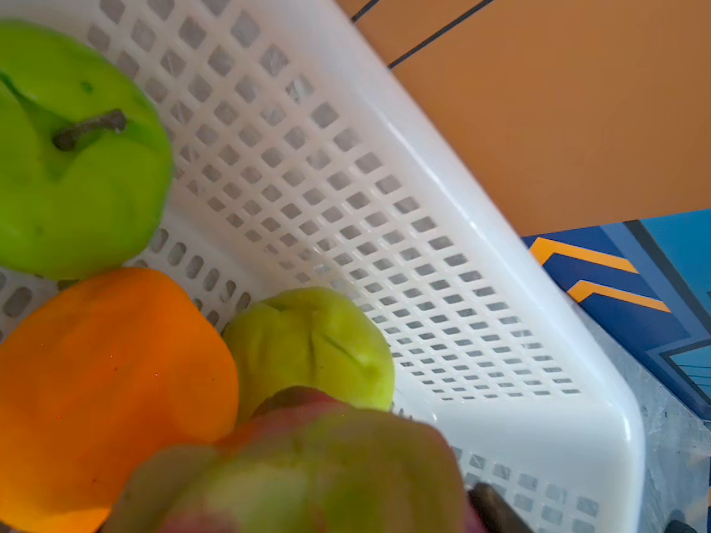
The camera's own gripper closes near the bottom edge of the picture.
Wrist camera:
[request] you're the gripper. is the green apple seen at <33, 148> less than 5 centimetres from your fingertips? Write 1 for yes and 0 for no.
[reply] 0
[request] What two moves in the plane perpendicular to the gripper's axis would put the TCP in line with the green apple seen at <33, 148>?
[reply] left by 7.2 centimetres, up by 6.7 centimetres
